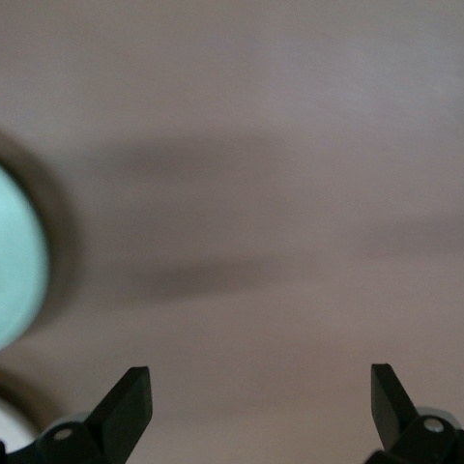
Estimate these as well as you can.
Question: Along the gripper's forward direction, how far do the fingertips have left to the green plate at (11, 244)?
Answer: 14.4 centimetres.

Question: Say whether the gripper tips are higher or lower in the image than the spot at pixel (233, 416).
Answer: Higher.

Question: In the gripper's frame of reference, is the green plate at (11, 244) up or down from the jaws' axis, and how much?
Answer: Up by 3.5 centimetres.

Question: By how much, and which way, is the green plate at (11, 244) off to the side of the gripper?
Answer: Left by 21.2 centimetres.

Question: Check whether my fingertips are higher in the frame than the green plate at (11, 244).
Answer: No.

